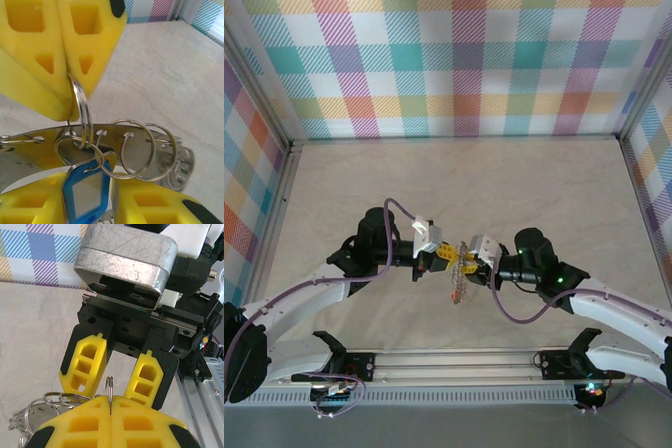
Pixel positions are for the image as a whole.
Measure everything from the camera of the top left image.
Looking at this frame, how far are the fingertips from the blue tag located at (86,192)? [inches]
0.3 in
